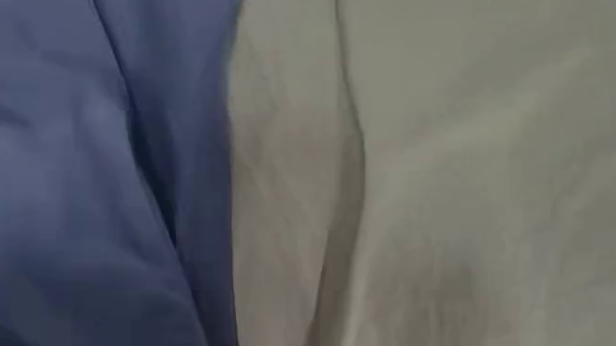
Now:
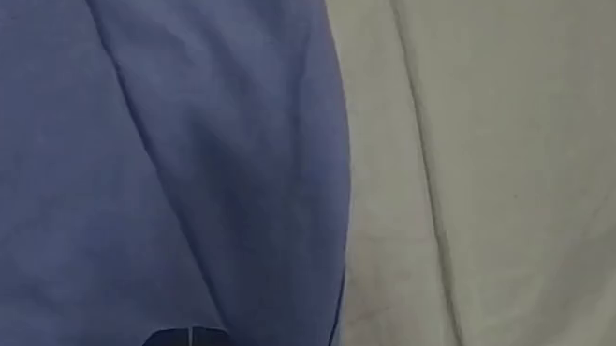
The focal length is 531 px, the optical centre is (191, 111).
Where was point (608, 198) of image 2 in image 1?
[530, 10]
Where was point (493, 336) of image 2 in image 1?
[392, 108]
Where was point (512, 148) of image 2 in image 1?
out of view
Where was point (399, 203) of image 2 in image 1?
out of view
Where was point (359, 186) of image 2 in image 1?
out of view
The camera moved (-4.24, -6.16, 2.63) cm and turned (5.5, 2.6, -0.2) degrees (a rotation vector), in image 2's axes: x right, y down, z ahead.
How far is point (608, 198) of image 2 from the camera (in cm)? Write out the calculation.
In image 1: (530, 10)
Lens distortion: too large to triangulate
Depth by eye ≈ 18.2 cm
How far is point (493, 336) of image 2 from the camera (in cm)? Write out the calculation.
In image 1: (392, 108)
Lens distortion: too large to triangulate
Depth by eye ≈ 15.4 cm
